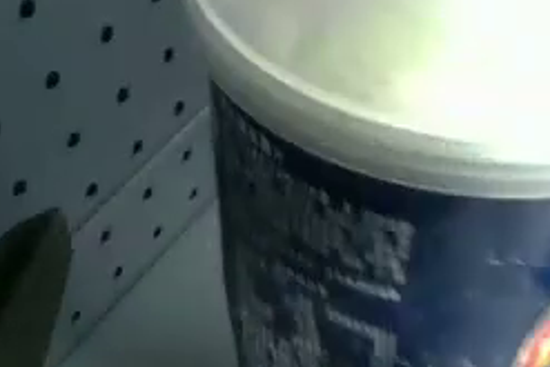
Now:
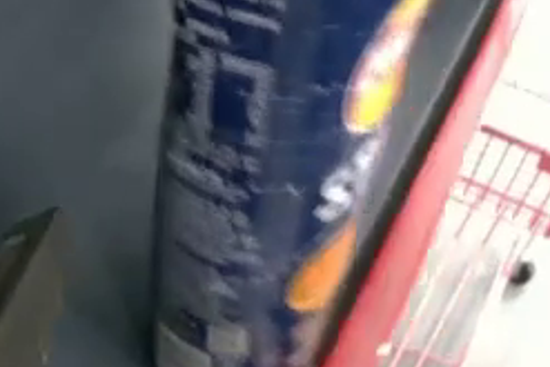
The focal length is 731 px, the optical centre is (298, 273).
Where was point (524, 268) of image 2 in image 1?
out of view
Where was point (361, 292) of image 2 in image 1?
out of view
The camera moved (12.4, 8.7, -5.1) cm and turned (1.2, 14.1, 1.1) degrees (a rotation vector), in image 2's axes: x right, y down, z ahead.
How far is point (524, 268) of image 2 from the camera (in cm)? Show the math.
Same point in image 1: out of view, so can't triangulate
Depth by eye ≈ 169.5 cm
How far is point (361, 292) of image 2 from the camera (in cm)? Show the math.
Same point in image 1: out of view, so can't triangulate
Depth by eye ≈ 32.8 cm
